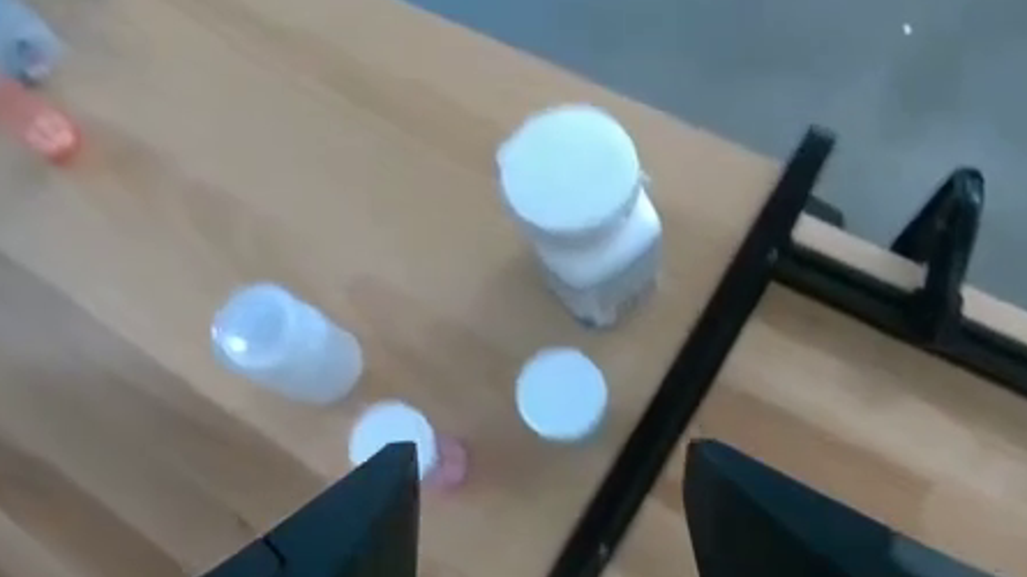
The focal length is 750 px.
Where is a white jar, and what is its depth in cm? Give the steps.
Position in the image: (573, 181)
Opposite edges: (531, 241), (642, 185)
Size in pixels = sqrt((642 - 531)^2 + (241 - 185)^2) = 124 px
True size: about 3.5 cm
Distance = focal length * true size / size in pixels = 750 * 3.5 / 124 = 21.2 cm
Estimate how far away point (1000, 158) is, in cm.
127.0
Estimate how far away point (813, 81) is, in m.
1.360
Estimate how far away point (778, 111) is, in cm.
135.7
